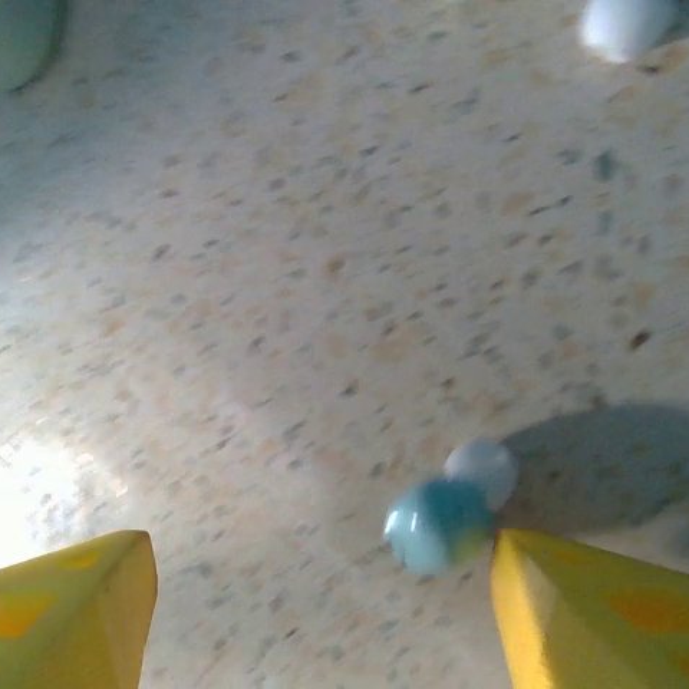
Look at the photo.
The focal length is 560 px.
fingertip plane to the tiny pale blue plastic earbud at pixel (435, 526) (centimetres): 0.6
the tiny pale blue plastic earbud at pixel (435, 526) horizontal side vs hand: right
